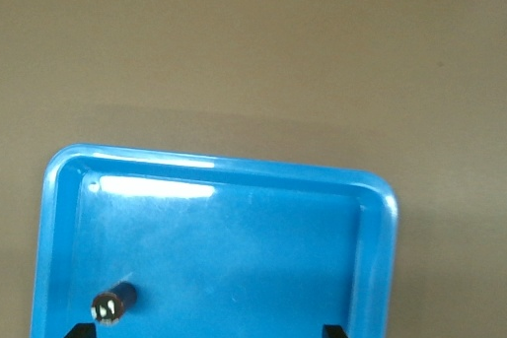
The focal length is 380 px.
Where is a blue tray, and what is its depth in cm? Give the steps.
Pixel: (251, 246)
Opposite edges: (34, 278), (386, 312)
Size in pixels = √((386 - 34)² + (312 - 278)²) = 354 px
Real size ≈ 33.5 cm
Depth = focal length × real size / size in pixels = 380 × 33.5 / 354 = 36.0 cm
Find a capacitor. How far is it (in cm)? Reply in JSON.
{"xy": [112, 304], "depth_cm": 34.3}
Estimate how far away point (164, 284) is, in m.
0.389
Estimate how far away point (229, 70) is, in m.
0.383
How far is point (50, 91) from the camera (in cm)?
38.9
